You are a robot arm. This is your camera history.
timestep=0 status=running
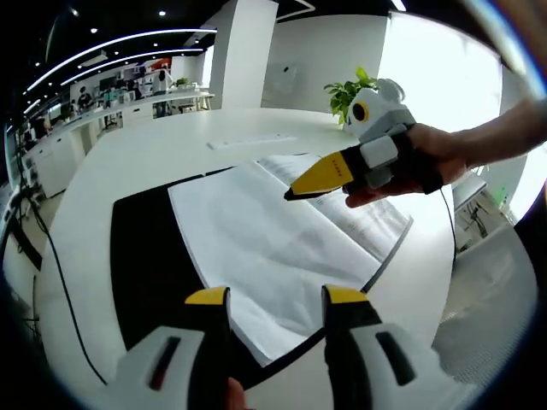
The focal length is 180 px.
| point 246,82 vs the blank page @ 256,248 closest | the blank page @ 256,248 |
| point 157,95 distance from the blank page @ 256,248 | 184.6 in |
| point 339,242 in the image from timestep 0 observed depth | 8.8 in |
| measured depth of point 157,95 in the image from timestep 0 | 116.4 in |
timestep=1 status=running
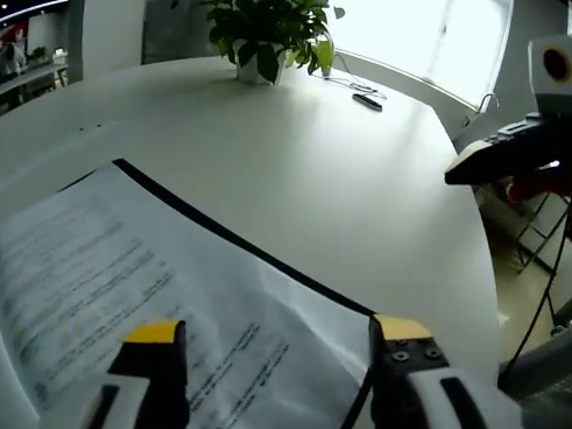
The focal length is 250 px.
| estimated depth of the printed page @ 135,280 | 5.2 in |
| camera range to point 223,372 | 4.1 in |
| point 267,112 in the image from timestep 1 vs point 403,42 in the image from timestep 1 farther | point 403,42 in the image from timestep 1 |
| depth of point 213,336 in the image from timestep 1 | 4.6 in |
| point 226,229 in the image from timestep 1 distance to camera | 7.6 in |
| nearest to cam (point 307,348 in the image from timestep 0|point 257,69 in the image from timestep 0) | point 307,348 in the image from timestep 0 |
